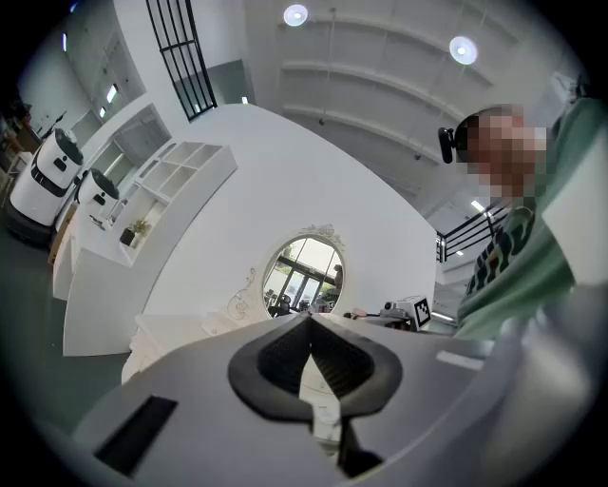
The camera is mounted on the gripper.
Give the depth of the spot at pixel 298,224 relative to the camera. Answer: 99.1 cm
Can you tell how far the spot at pixel 224,267 is from the camera? Answer: 86.1 cm
Do you think the spot at pixel 292,255 or the spot at pixel 351,174 is closer to the camera? Answer: the spot at pixel 292,255
What's the z-distance of the spot at pixel 427,182 from the camera? Answer: 342.3 cm
I want to know how far the spot at pixel 333,126 is from the camera. Answer: 373.7 cm
What's the distance from my viewpoint to the spot at pixel 426,232? Answer: 100.0 cm
How far is the spot at pixel 351,174 from the spot at pixel 224,267? Answer: 128.8 cm
